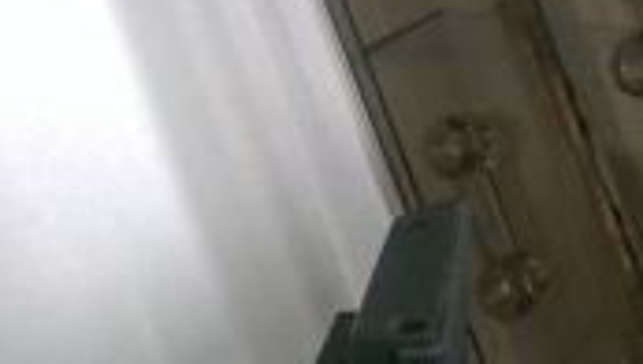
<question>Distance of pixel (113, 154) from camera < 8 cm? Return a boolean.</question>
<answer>false</answer>
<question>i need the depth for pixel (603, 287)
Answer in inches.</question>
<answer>approx. 5.0 in</answer>
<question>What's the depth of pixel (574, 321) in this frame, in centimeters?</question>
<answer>approx. 13.0 cm</answer>
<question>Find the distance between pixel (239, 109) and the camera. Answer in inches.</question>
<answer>approx. 5.0 in</answer>
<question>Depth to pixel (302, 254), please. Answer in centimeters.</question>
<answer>approx. 12.7 cm</answer>
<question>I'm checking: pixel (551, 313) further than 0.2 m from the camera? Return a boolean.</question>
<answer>false</answer>
